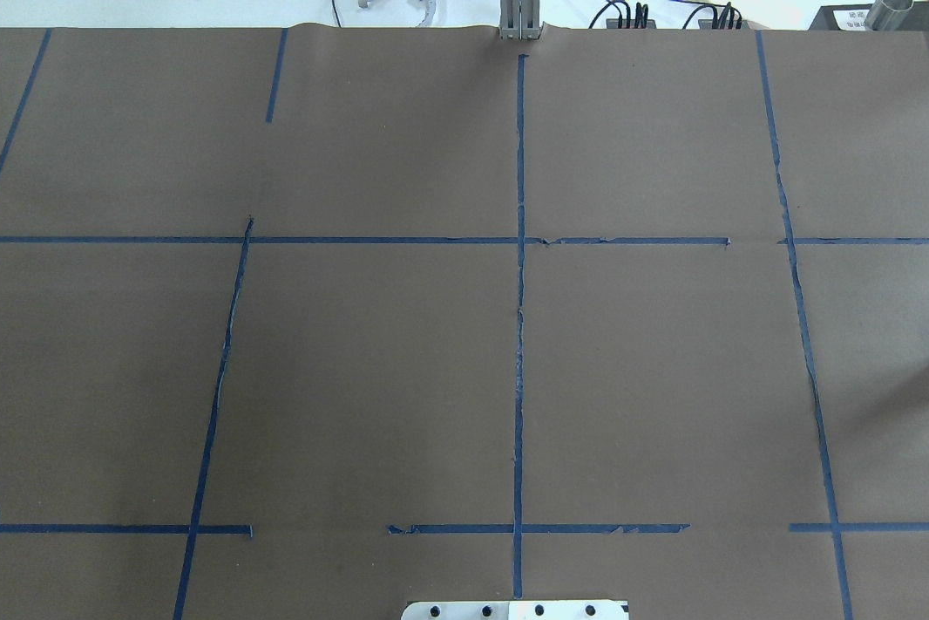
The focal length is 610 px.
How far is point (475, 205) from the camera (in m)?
0.919
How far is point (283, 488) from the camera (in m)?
0.767
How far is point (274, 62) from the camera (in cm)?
100.8
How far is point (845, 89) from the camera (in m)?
0.995
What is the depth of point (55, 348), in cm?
82.9
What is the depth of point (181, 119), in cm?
97.0
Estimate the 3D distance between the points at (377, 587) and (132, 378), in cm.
43.5
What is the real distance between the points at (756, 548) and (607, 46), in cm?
80.2
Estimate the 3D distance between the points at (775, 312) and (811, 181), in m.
0.231
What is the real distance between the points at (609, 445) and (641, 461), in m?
0.046
